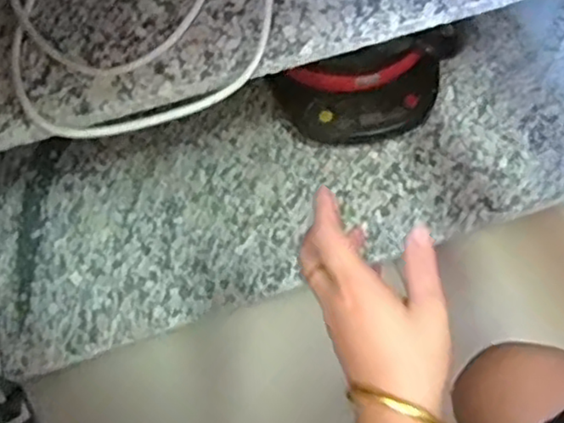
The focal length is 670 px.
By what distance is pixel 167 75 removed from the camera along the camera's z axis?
0.507 metres

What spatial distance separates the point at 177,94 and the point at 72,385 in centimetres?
46.5

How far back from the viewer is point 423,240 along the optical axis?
1.276 ft

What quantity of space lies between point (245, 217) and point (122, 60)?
0.281 metres

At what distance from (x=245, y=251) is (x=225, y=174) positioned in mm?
99

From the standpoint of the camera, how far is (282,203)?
75.6cm

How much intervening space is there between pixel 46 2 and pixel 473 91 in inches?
19.70

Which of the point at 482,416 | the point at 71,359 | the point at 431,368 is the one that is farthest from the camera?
the point at 71,359

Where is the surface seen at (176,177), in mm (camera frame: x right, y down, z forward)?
(-122, -40, 775)

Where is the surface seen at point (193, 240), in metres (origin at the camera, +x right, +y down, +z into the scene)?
(-0.098, 0.031, 0.745)

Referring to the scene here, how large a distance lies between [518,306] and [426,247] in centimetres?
49.8

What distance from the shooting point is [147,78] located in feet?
1.663

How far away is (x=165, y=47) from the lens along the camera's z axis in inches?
20.33

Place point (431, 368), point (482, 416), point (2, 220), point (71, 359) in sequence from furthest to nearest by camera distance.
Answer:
point (2, 220) > point (71, 359) > point (482, 416) > point (431, 368)

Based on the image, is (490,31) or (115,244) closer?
(115,244)

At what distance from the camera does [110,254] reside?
0.742 m

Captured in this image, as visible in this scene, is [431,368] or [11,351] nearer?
[431,368]

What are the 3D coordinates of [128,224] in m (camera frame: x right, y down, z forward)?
(-0.172, 0.013, 0.756)

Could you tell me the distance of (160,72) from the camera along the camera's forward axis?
0.508m

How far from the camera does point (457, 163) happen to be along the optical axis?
0.765m

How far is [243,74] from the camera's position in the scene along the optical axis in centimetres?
50.3

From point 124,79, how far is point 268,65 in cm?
11.1

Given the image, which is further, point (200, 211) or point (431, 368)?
point (200, 211)
